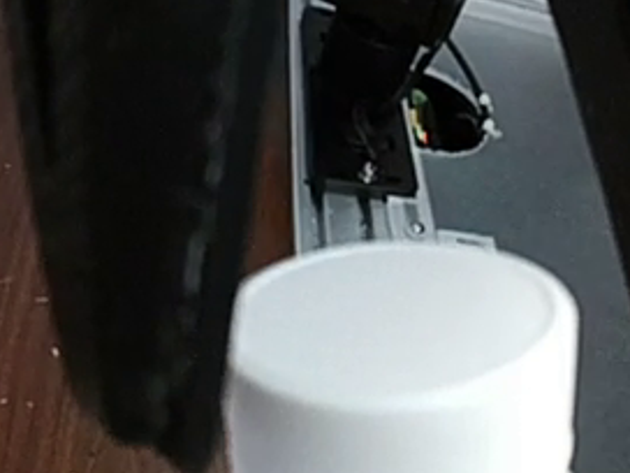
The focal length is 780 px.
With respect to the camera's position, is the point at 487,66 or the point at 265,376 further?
the point at 487,66

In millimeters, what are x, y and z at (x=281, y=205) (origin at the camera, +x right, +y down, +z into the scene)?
(-20, -18, 462)

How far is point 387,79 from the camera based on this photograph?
506 mm

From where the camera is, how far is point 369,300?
0.06 meters

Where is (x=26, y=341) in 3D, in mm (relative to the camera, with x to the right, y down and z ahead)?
(-139, 51, 358)

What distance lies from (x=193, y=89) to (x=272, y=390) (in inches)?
0.93

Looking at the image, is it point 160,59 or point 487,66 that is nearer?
point 160,59

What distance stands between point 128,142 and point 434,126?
0.53m

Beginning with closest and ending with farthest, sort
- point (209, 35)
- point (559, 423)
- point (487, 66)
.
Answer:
1. point (209, 35)
2. point (559, 423)
3. point (487, 66)

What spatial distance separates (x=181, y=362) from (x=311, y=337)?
0.02m

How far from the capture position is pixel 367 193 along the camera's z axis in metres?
0.48

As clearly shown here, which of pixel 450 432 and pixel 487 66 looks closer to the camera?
pixel 450 432

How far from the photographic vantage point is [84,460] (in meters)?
0.33

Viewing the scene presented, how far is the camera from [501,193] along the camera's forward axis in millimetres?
520

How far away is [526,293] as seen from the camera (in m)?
0.06

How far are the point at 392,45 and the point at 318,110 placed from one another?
0.223 ft

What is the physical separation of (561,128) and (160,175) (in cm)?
60.2

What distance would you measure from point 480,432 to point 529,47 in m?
0.67

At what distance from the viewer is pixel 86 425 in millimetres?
339

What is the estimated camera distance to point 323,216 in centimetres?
46.5

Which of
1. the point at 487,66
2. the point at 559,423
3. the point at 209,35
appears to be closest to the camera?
the point at 209,35

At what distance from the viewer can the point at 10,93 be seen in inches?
18.31

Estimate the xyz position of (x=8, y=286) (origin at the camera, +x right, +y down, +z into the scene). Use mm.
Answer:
(-156, 26, 375)
